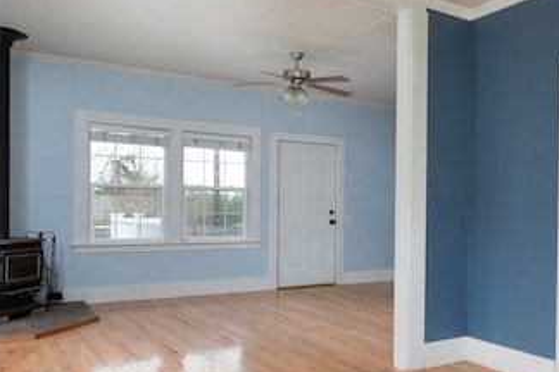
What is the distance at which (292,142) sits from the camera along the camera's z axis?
7.80 m

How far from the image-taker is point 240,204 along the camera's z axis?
24.7 feet

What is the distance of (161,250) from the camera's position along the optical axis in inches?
276

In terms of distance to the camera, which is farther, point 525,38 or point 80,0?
point 80,0

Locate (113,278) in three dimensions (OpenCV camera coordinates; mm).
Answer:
(-1926, 1117, 6785)

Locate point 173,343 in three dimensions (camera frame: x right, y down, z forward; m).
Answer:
(-0.86, 1.34, 4.69)

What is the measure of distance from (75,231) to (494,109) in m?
4.95

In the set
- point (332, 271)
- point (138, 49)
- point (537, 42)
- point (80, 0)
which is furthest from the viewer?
point (332, 271)

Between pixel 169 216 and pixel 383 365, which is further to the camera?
pixel 169 216

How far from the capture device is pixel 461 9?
402 cm

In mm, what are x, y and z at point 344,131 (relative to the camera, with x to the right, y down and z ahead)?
(1015, -817, 8144)

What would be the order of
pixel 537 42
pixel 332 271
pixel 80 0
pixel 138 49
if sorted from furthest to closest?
pixel 332 271
pixel 138 49
pixel 80 0
pixel 537 42

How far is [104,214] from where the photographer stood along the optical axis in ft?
22.4

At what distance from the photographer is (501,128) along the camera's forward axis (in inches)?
148

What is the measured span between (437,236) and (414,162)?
590 millimetres

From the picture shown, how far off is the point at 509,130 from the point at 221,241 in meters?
4.52

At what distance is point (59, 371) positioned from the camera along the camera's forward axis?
401 centimetres

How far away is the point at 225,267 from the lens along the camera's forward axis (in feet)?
24.1

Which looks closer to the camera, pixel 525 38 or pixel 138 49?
pixel 525 38

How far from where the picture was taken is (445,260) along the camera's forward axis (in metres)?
3.89

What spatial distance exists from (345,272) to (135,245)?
10.0 ft

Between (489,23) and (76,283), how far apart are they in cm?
530

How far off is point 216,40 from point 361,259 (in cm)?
418
